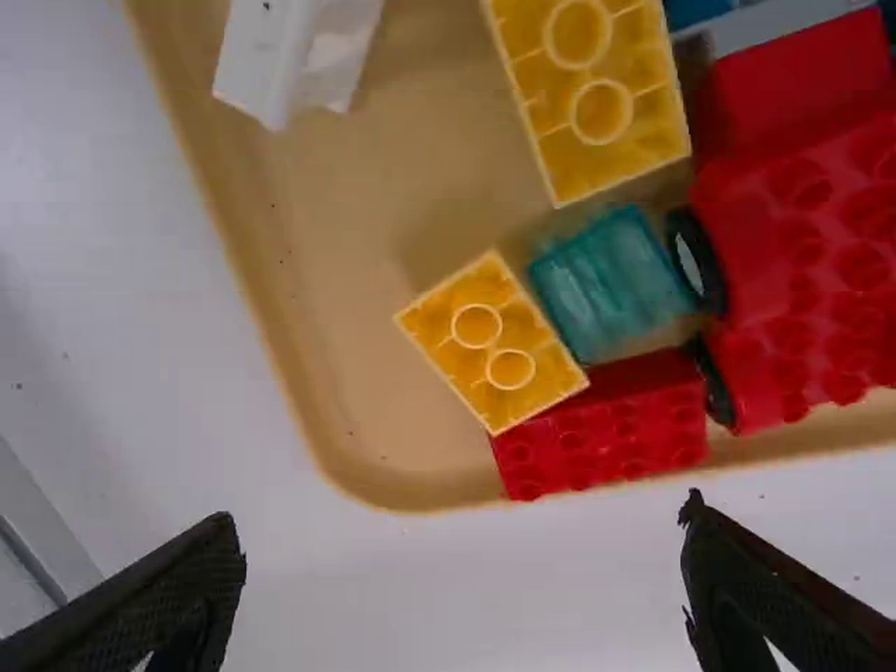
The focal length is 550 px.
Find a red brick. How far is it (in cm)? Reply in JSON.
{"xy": [602, 427], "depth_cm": 16.2}
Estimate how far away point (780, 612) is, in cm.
6.6
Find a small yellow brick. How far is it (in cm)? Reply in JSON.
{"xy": [493, 343], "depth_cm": 14.7}
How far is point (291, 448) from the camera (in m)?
0.194
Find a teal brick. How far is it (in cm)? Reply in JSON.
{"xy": [612, 284], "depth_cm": 14.6}
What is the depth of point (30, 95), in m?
0.136
